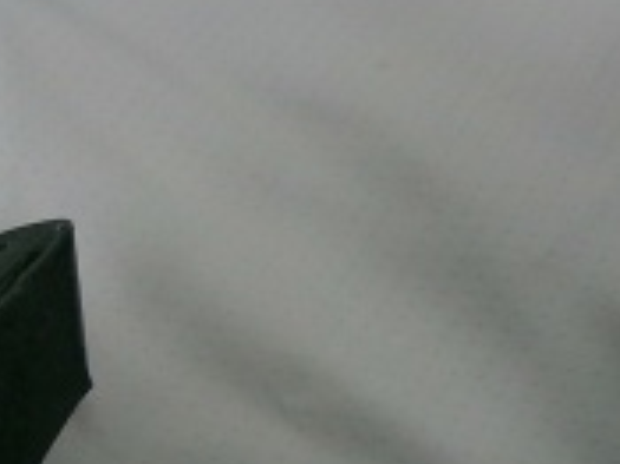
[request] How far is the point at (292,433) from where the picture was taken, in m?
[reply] It's about 0.158 m away.
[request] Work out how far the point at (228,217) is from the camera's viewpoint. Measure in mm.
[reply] I'd estimate 172 mm.
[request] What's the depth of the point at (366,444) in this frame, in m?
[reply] The point at (366,444) sits about 0.157 m away.
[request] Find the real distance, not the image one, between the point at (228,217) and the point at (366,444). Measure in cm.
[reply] Just about 5.7 cm.
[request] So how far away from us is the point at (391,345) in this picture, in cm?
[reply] I'd estimate 16.2 cm.
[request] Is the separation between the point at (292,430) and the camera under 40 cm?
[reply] Yes
